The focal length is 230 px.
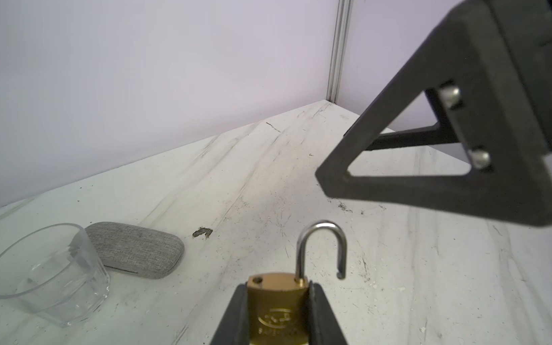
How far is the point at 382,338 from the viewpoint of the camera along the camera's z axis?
26.6 centimetres

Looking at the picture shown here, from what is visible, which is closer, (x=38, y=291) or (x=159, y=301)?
(x=38, y=291)

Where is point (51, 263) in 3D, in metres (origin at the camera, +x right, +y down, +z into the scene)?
(-0.277, 0.105, 0.286)

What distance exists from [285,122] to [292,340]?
653mm

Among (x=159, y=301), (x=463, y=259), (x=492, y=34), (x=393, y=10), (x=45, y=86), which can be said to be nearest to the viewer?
(x=492, y=34)

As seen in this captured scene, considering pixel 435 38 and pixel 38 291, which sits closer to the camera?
pixel 435 38

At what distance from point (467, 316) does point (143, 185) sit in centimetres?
56.3

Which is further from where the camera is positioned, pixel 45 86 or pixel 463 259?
pixel 45 86

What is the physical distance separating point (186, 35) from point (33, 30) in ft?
0.80

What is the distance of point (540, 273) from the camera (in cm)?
32.6

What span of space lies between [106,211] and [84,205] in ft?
0.17

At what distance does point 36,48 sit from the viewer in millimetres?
381

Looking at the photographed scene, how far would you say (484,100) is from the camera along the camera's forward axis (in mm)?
65

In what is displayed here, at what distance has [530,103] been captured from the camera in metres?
0.06

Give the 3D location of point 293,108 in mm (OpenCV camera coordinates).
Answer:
(61, -211, 790)

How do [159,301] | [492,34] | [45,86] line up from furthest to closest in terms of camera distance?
[45,86]
[159,301]
[492,34]

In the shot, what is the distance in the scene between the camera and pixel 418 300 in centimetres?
29.8

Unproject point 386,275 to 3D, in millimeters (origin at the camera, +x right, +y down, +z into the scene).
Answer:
(158, 138, 323)

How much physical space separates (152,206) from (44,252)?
15.9 cm

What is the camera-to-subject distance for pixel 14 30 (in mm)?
358

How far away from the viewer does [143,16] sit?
440 millimetres

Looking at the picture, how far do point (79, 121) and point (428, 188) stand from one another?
59.4cm

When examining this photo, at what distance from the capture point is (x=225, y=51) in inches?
22.21
